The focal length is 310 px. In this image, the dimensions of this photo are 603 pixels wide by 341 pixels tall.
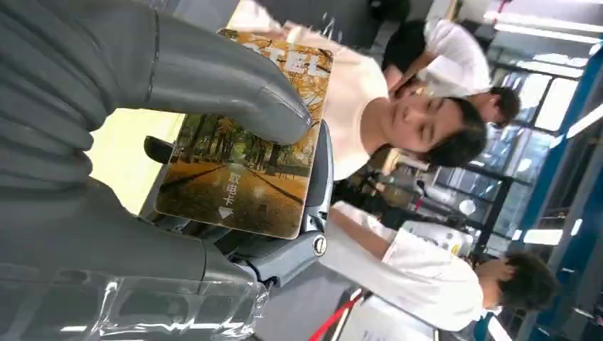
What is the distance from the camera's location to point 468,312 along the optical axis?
3.541ft

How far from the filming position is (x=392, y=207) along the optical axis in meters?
1.803

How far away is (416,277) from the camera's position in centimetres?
108.6

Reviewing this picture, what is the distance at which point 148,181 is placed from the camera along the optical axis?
1.982 feet

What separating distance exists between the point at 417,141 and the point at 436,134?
49mm

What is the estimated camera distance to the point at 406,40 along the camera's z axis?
1.853 m

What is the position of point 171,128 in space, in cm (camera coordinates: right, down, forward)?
(-25.2, -8.5, 59.4)

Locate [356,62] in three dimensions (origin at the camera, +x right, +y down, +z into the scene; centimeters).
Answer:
(15.7, -31.7, 88.5)

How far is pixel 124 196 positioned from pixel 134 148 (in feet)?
0.318

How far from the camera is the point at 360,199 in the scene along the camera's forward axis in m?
1.960

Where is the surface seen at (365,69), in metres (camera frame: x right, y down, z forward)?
(0.181, -0.296, 0.883)

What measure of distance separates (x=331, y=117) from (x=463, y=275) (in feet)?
2.399

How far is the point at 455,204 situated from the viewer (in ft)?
5.434

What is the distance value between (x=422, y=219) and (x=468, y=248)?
26.4 centimetres

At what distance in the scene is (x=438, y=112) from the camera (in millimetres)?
713

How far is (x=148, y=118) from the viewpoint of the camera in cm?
54.6
